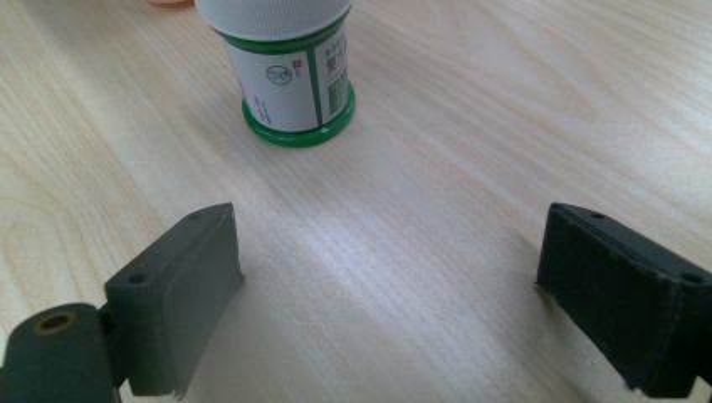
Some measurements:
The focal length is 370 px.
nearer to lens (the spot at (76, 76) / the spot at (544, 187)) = the spot at (544, 187)
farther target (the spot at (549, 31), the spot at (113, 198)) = the spot at (549, 31)
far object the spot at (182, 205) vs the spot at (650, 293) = the spot at (182, 205)
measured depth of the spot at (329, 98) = 0.114 meters
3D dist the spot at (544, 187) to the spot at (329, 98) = 0.074 meters
